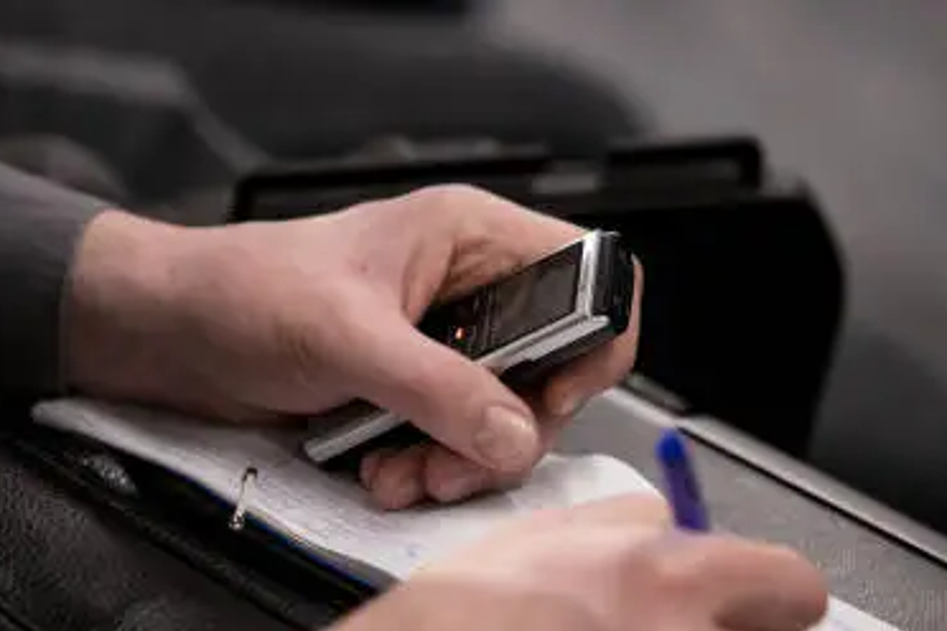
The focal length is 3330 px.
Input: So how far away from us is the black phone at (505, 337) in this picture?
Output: 90.6 centimetres.
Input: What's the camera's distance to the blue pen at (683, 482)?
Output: 79.7 centimetres.
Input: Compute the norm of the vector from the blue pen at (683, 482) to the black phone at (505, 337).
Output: 12.4 centimetres.
